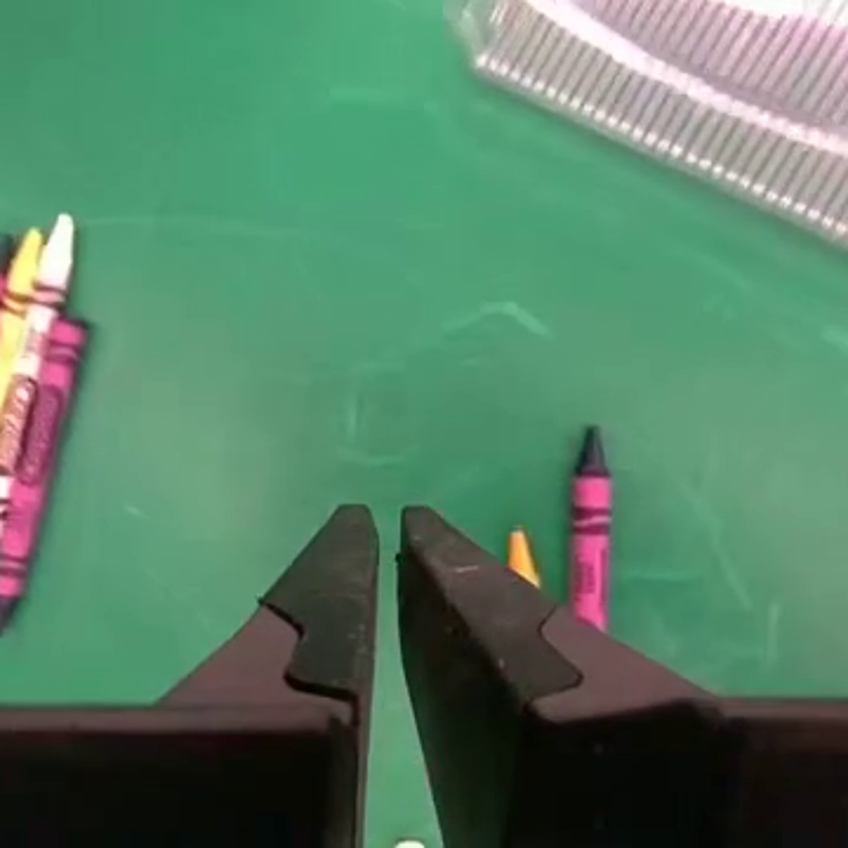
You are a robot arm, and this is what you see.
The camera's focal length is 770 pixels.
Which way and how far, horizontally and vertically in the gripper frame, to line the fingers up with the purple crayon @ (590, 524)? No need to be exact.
The in-plane displacement from the gripper axis to the purple crayon @ (590, 524) amounts to 5cm to the right and 3cm down.
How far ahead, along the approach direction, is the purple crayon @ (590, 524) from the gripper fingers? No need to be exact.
About 6cm along the axis.
